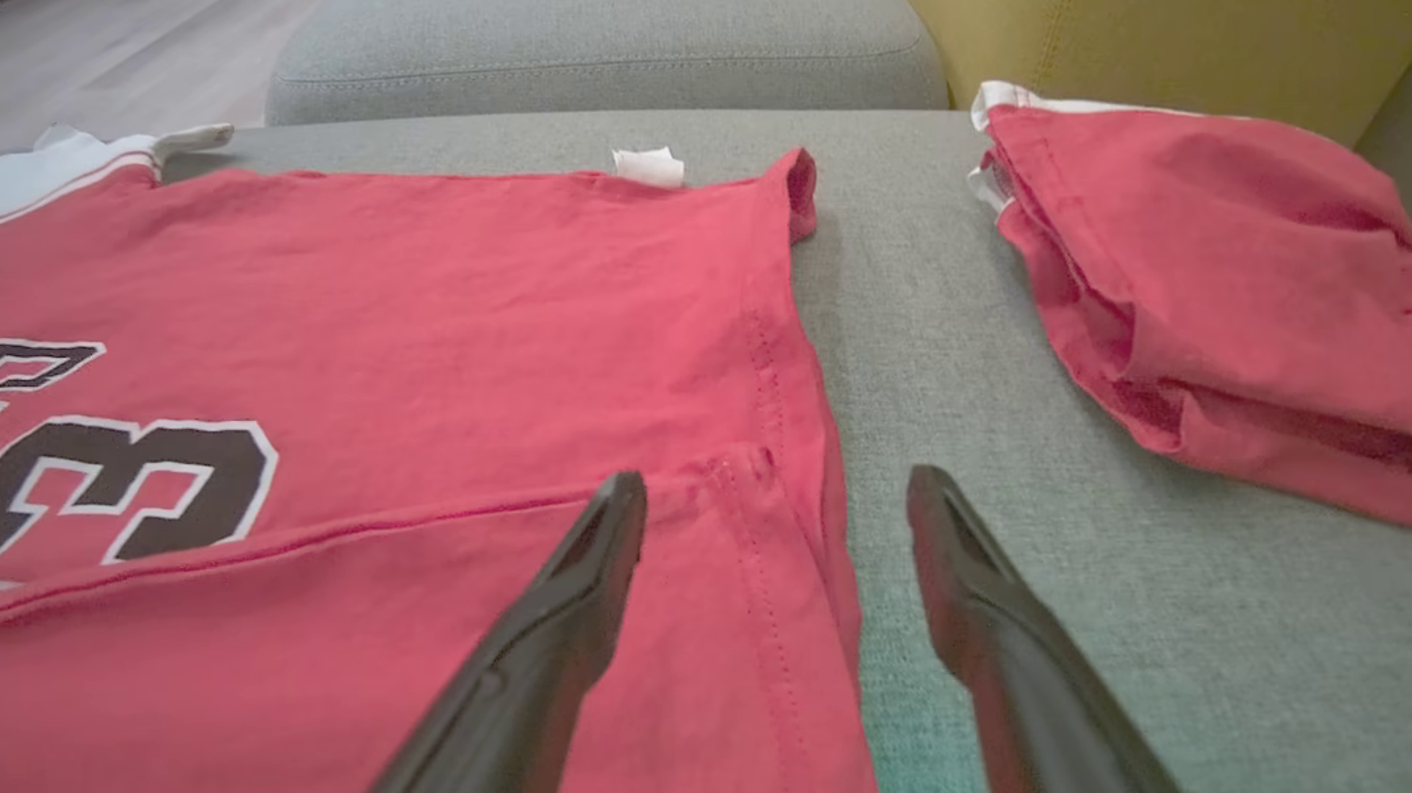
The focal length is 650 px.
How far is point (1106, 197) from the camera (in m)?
0.200
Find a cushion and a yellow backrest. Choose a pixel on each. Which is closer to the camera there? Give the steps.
Cushion: pixel (511, 12), depth ≈ 48.4 cm
Yellow backrest: pixel (1213, 12), depth ≈ 41.6 cm
Comparison: 41.6 < 48.4
Closer to the camera: yellow backrest
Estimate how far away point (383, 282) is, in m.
0.210
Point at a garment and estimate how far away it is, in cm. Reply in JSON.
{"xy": [329, 370], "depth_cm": 18.4}
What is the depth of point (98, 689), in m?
0.125
